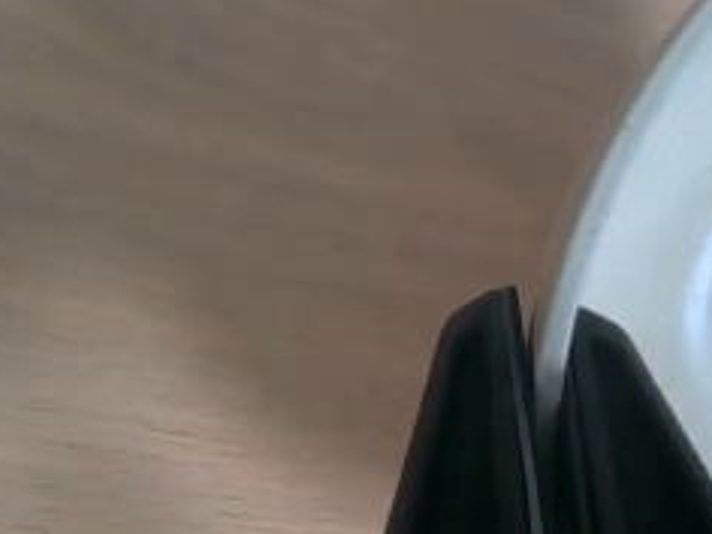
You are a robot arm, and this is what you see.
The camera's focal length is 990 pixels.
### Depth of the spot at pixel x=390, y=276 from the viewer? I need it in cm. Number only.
17.9

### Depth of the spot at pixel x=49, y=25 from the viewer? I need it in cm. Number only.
16.1

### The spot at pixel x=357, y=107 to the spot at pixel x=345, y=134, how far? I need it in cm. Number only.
0.6

